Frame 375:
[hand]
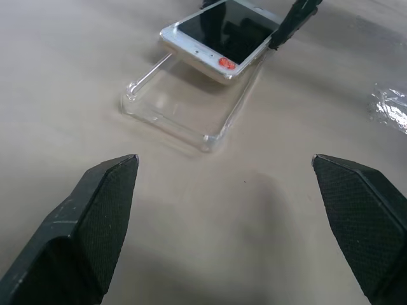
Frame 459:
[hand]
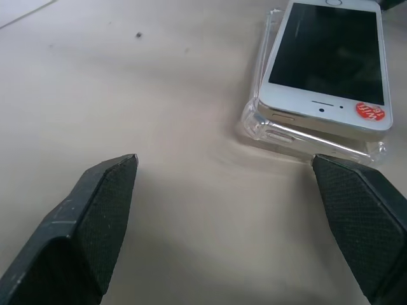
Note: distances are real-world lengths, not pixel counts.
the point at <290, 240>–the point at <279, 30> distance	111mm.
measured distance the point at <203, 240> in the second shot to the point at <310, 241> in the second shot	38mm.
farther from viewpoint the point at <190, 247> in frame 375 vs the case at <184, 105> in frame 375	The case at <184, 105> in frame 375.
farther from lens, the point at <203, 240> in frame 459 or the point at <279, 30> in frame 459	The point at <279, 30> in frame 459.
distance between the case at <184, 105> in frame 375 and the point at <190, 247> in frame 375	84mm.
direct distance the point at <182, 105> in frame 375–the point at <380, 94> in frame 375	163mm.
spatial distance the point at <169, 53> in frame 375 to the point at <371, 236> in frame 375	161mm.
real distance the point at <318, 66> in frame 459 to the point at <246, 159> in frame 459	58mm.
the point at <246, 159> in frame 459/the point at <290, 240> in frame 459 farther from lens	The point at <246, 159> in frame 459.
